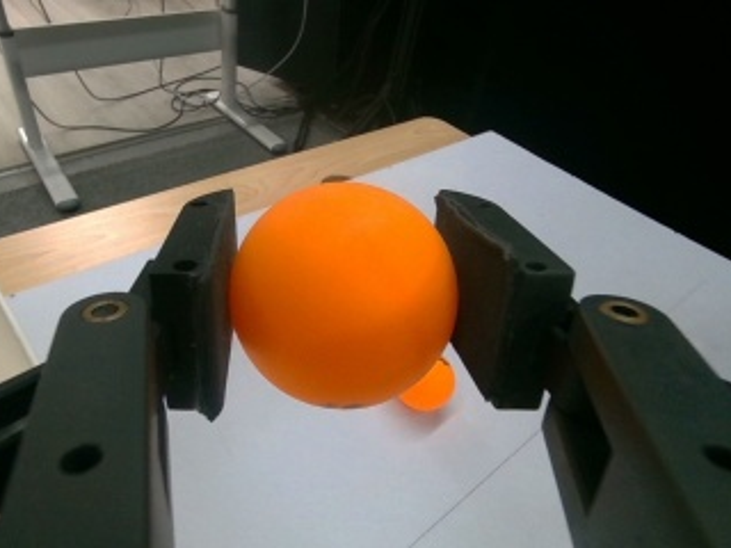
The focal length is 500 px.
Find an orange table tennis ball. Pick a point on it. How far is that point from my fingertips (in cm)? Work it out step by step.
Where the fingertips would meet: pixel (325, 252), depth ≈ 10.8 cm
Orange table tennis ball: pixel (426, 396), depth ≈ 31.3 cm
Forward = object depth − fingertip depth = 31.3 − 10.8 = 20.5 cm
Right of the fingertips ≈ 7.3 cm
Down from the fingertips ≈ 8.2 cm
Straight-line distance = √(forward² + right² + down²) = √(20.5² + 7.3² + 8.2²) = 23.3 cm
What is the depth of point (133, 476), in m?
0.050
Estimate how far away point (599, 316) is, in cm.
7.4
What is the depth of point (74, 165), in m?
1.713
